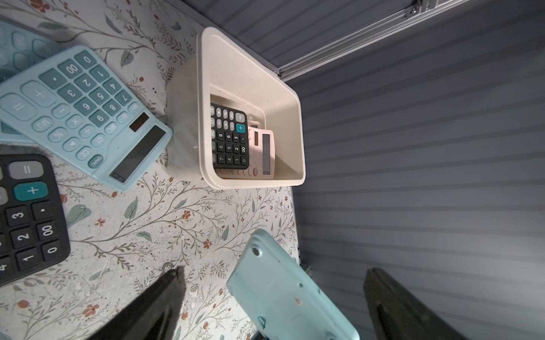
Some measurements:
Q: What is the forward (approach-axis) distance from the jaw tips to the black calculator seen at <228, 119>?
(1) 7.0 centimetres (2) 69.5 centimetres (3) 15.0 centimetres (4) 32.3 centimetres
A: 4
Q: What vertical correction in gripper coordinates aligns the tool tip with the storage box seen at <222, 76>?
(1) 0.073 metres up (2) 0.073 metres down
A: 1
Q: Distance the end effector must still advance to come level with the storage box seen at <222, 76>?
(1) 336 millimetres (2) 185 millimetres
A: 1
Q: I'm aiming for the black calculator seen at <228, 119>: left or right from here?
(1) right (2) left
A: 2
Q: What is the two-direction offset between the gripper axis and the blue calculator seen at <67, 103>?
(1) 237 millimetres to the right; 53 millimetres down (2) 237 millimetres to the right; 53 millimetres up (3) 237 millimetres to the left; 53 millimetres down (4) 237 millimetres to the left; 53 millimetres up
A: 4
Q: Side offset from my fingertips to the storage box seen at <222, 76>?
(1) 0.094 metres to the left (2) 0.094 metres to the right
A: 1
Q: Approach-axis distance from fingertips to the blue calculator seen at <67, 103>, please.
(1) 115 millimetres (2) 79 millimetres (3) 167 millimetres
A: 3
